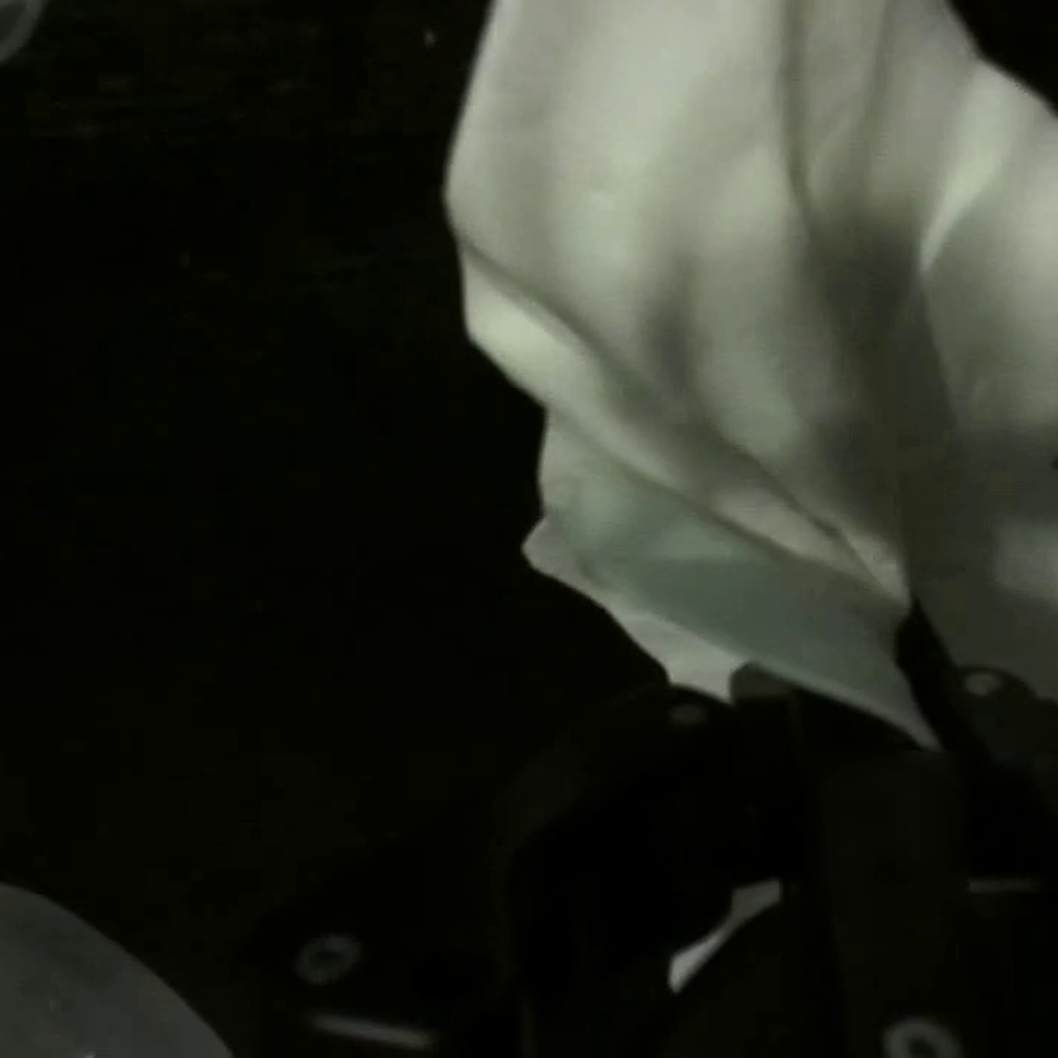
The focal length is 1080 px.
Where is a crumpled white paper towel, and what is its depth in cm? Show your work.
Pixel: (711, 296)
Endpoints: (570, 587), (1052, 111)
Size in pixels = sqrt((1052 - 570)^2 + (587 - 111)^2) = 677 px
Real size: about 9.8 cm
Distance = focal length * real size / size in pixels = 1080 * 9.8 / 677 = 15.6 cm
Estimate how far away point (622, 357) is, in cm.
15.2
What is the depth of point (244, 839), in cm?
22.7
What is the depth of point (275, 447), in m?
0.179
